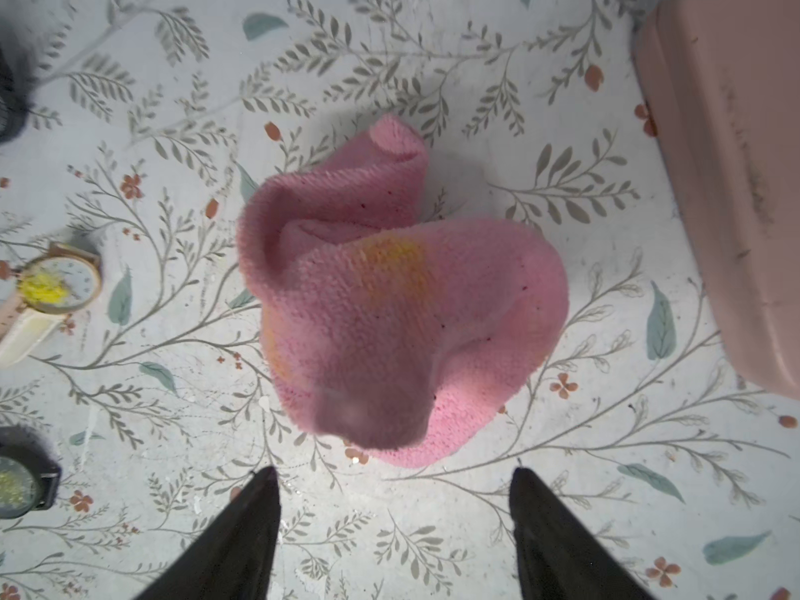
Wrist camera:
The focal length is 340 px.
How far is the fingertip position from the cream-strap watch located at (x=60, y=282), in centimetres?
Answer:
20.5cm
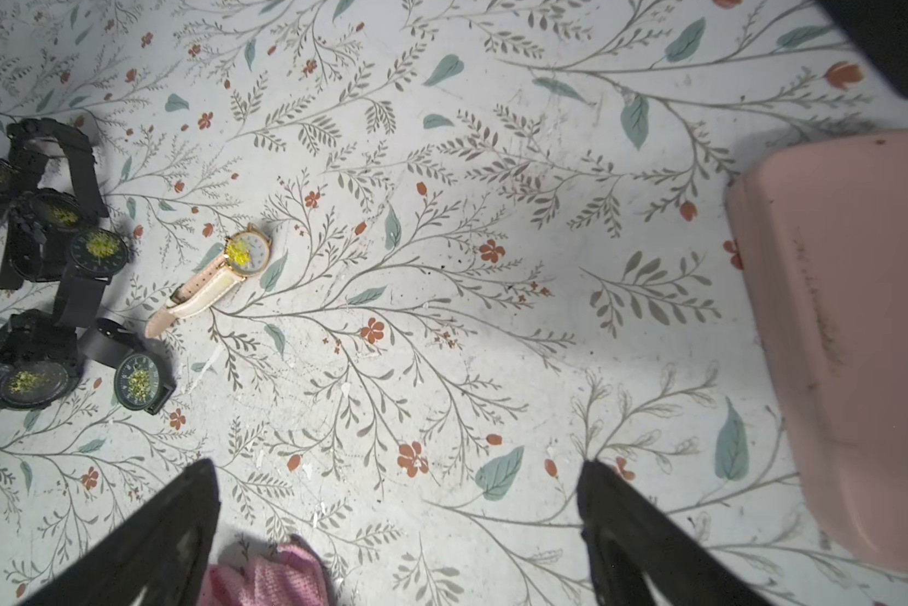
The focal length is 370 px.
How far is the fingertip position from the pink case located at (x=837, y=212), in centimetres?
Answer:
21.5cm
